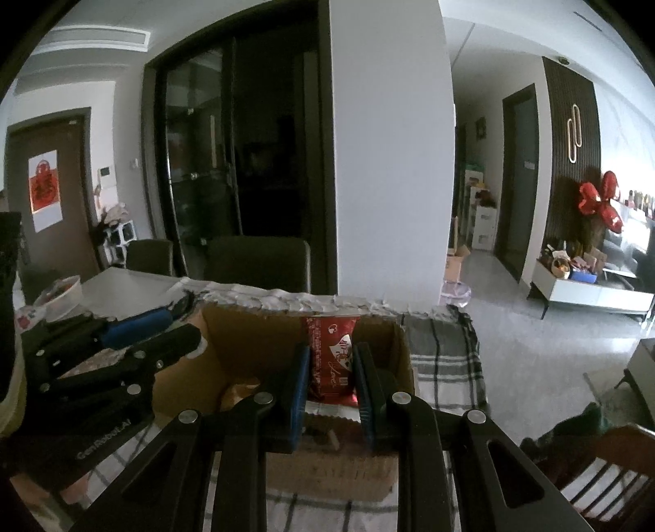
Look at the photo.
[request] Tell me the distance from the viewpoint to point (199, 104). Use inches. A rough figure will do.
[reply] 49 in
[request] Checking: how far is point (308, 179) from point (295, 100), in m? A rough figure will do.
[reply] 0.51 m
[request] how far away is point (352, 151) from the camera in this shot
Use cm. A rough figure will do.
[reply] 111 cm
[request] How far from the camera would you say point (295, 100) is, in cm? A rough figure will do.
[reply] 121 cm
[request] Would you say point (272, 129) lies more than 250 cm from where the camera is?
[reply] nope
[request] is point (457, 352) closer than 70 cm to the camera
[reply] yep
